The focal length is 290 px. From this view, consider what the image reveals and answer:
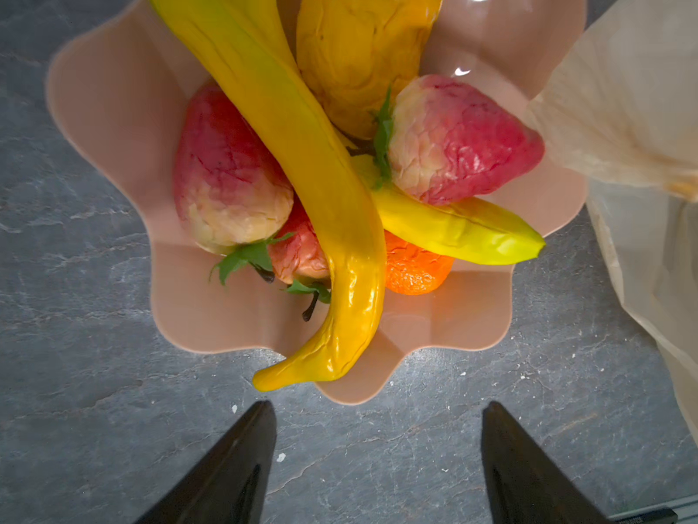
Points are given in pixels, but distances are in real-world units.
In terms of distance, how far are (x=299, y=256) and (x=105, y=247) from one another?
0.127 m

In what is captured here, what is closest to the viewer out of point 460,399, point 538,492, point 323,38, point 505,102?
point 538,492

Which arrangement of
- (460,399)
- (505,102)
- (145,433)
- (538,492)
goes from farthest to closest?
(460,399) → (145,433) → (505,102) → (538,492)

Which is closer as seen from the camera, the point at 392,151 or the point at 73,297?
the point at 392,151

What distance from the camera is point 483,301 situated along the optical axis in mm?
190

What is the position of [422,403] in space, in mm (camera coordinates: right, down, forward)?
(69, 122, 270)

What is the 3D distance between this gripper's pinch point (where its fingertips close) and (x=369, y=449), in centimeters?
20.8

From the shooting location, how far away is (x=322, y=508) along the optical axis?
0.276 metres

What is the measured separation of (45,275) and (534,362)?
39.0 cm

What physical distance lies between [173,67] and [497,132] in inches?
5.65

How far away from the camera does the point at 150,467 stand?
0.234m

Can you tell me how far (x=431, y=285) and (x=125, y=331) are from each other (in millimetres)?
200

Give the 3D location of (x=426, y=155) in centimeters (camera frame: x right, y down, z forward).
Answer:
(3.0, -3.8, 10.9)

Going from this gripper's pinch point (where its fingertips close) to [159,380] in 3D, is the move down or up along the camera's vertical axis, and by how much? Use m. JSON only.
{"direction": "down", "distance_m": 0.028}

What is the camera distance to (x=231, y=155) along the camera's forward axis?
0.408ft

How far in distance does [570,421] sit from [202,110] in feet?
1.428

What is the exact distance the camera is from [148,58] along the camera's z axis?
5.12 inches

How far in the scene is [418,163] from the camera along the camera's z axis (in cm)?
11.2

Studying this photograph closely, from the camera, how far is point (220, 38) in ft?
0.356

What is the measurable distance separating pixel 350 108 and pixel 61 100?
0.108 meters

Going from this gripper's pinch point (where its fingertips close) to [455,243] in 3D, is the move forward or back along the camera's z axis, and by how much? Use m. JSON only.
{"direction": "forward", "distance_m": 0.047}

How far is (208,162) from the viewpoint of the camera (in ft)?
0.403

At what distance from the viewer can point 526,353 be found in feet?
0.919

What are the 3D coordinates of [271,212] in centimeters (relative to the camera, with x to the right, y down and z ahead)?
(-3.4, -2.1, 13.3)

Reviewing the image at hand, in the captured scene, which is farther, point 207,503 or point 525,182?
point 525,182

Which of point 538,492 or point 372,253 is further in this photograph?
point 372,253

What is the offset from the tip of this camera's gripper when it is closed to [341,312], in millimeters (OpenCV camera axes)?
(-11, -26, 45)
